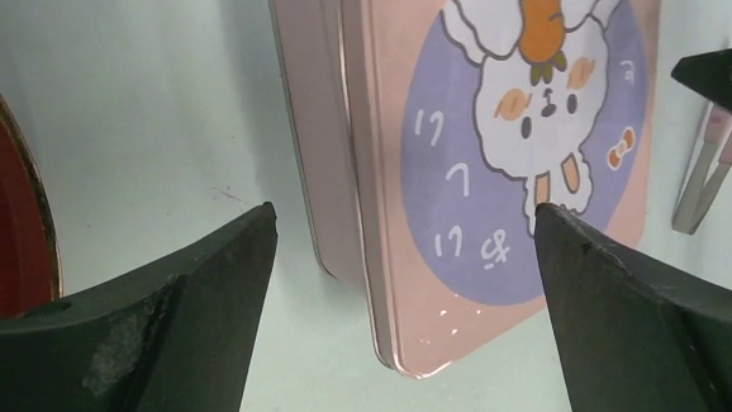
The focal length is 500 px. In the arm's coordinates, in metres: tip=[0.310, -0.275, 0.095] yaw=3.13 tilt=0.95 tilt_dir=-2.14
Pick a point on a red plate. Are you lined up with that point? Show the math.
Red plate: pixel (29, 257)
Going straight down, the gripper lands at: (355, 200)
Error right in the image ≈ -0.093 m
Error up in the image ≈ -0.012 m
Image right, in the arm's axes = (cos(yaw), sin(yaw)) = (cos(3.13), sin(3.13)) = (-1.000, 0.012)
Image up, in the arm's axes = (-sin(yaw), cos(yaw)) = (-0.012, -1.000)
Move = error right × image right + error up × image up = -0.093 × (-1.000, 0.012) + (-0.012) × (-0.012, -1.000) = (0.093, 0.011) m
Goal = tip + move = (0.310, -0.275) + (0.093, 0.011) = (0.403, -0.264) m
Distance to move = √(0.093² + 0.011²) = 0.094 m
Lined up (within 0.02 m)? 0.094 ≥ 0.02, so no
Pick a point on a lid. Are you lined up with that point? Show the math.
Lid: pixel (499, 25)
Going straight down, the gripper lands at: (355, 200)
Error right in the image ≈ 0.057 m
Error up in the image ≈ 0.063 m
Image right, in the arm's axes = (cos(yaw), sin(yaw)) = (cos(3.13), sin(3.13)) = (-1.000, 0.012)
Image up, in the arm's axes = (-sin(yaw), cos(yaw)) = (-0.012, -1.000)
Move = error right × image right + error up × image up = 0.057 × (-1.000, 0.012) + 0.063 × (-0.012, -1.000) = (-0.058, -0.062) m
Goal = tip + move = (0.310, -0.275) + (-0.058, -0.062) = (0.252, -0.337) m
Distance to move = √((-0.058)² + (-0.062)²) = 0.085 m
Lined up (within 0.02 m)? 0.085 ≥ 0.02, so no
